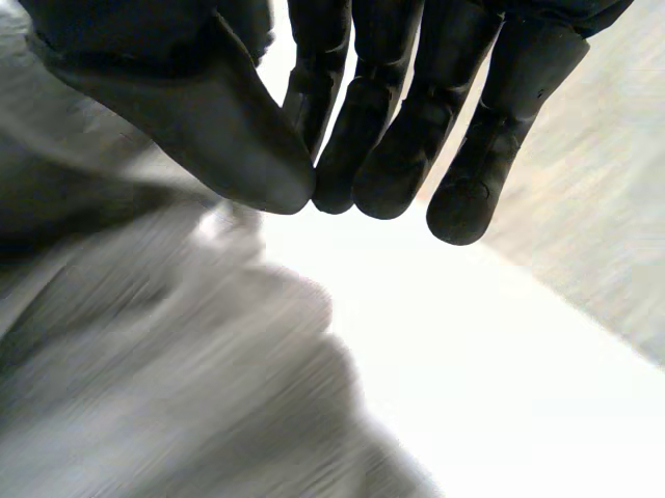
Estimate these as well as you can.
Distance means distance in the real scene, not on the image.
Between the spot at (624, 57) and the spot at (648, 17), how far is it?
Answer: 45 mm
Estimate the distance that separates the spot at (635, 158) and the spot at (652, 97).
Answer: 71 mm
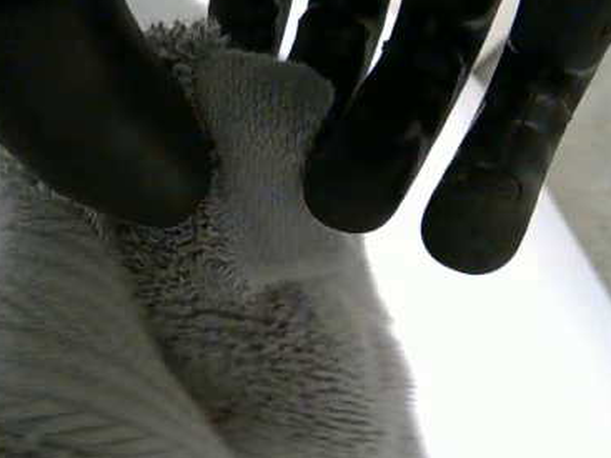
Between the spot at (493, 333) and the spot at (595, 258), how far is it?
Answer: 338 mm
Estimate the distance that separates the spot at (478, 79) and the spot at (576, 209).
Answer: 227 mm
